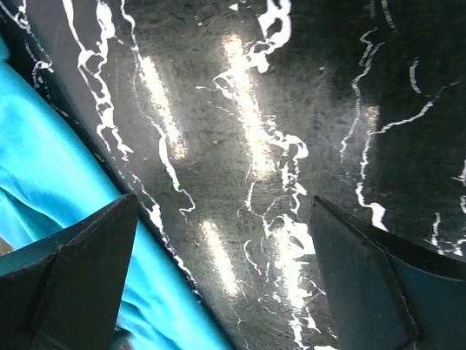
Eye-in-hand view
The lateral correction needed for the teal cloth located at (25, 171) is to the left.
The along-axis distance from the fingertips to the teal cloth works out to four inches.
